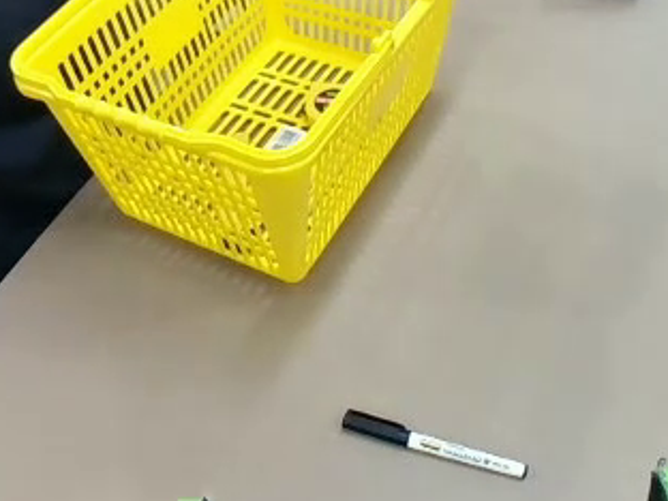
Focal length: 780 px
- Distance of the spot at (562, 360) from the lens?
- About 22.9 inches
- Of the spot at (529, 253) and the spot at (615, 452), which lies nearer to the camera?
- The spot at (615, 452)
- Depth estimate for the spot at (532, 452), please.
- About 21.2 inches
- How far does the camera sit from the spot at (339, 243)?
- About 26.0 inches
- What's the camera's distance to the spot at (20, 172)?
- About 29.2 inches
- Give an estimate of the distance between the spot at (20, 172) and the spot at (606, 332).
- About 22.7 inches
